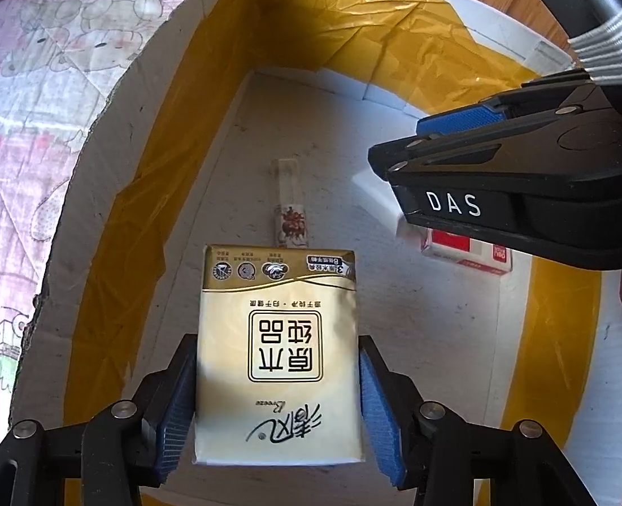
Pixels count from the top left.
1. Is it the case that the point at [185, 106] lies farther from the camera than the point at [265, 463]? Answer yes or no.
Yes
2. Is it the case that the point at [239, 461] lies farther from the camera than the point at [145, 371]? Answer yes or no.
No
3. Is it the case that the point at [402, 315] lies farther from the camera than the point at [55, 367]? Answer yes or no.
Yes
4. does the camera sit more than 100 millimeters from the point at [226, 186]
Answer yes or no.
Yes
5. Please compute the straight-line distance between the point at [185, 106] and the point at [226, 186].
Around 73 millimeters.
